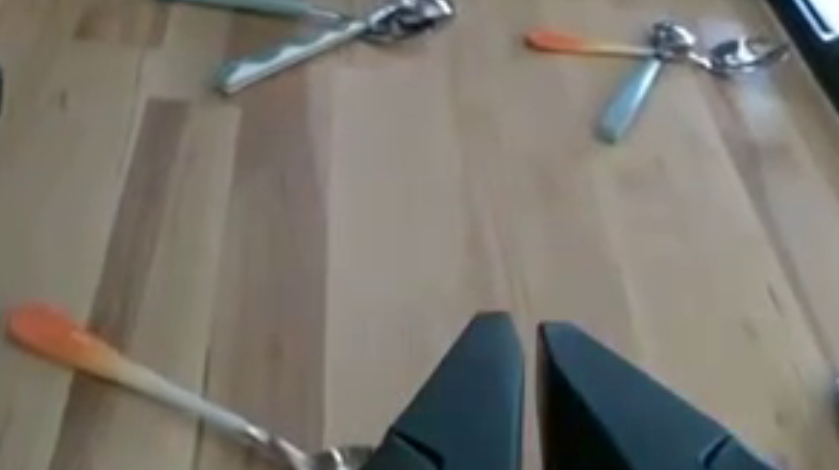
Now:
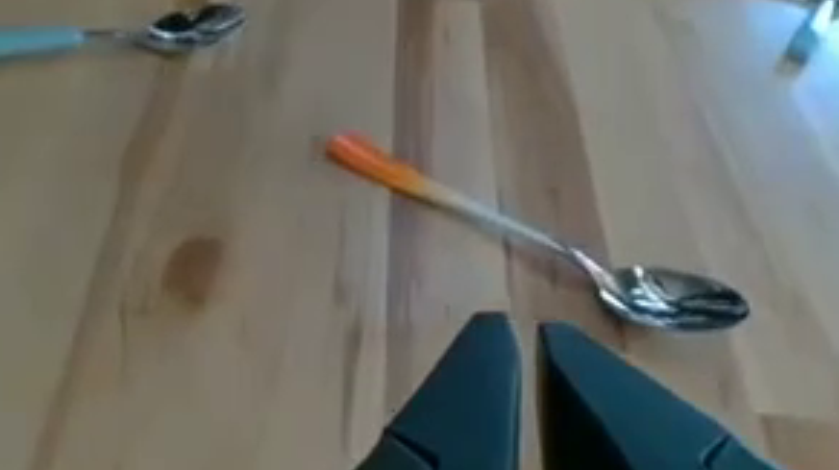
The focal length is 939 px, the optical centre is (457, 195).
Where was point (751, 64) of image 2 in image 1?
[550, 150]
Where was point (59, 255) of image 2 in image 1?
out of view
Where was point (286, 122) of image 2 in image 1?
out of view
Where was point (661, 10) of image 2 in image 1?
[458, 92]
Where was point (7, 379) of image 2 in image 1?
out of view
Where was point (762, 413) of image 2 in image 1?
out of view
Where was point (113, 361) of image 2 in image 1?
out of view
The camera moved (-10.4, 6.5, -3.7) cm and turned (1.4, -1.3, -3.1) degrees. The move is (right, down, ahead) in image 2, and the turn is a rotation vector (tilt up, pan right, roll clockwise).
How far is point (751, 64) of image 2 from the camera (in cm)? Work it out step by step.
Match in image 1: (550, 150)
Lens distortion: small
With the camera's turn undone = (550, 150) rotated by (-1.4, 1.3, 3.1) degrees = (573, 179)
Parallax in x = 573 - 751 = -178 px
Pixels from centre = 573 - 457 = 116 px
Depth = (focal length × move right - pixels from centre × move ahead) / parallax = (939 × (-10.4) - 116 × (-3.7)) / (-178) = (-9765.6 - (-429.2)) / (-178) = -9336.4 / (-178) = 52.5 cm
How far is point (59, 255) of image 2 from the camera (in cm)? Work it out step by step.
Match in image 1: out of view, so can't triangulate
Depth by eye ≈ 29.9 cm
